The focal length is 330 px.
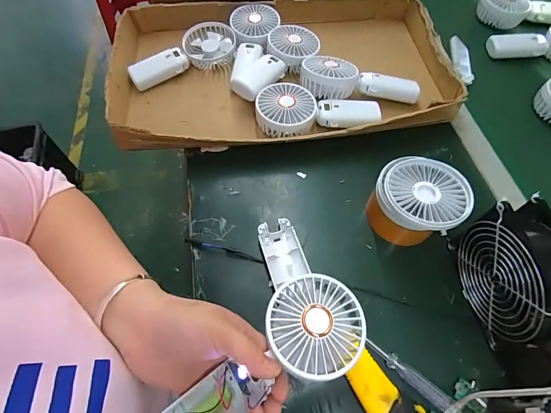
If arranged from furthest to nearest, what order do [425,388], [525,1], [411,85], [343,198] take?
[525,1] > [411,85] > [343,198] > [425,388]

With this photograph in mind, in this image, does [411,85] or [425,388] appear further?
[411,85]

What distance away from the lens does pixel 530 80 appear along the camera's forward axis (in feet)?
1.797

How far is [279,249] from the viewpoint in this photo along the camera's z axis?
40.7cm

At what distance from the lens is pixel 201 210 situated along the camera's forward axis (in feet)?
1.438

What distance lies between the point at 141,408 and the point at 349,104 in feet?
1.418

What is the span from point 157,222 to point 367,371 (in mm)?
1093

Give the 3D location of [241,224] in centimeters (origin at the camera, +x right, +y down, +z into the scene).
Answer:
(-4.4, 2.2, 42.7)

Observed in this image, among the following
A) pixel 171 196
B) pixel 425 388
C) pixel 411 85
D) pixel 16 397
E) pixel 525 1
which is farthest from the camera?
pixel 171 196

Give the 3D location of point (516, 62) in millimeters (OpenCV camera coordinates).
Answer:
(432, -259, 561)

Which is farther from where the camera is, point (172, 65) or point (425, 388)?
point (172, 65)

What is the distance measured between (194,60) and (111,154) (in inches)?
55.98

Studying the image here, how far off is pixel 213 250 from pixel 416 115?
1.091ft

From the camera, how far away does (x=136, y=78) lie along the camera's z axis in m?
0.519

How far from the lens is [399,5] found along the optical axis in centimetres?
58.2

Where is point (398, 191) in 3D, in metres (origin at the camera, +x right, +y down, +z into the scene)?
(0.134, -0.017, 0.354)

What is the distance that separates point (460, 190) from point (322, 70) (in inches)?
10.20

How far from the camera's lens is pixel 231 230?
1.393 feet

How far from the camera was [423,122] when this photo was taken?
477mm

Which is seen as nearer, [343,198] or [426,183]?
[426,183]

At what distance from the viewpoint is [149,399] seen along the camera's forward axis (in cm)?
29.0

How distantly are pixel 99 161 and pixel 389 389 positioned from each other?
5.917 feet

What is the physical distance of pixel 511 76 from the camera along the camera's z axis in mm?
555
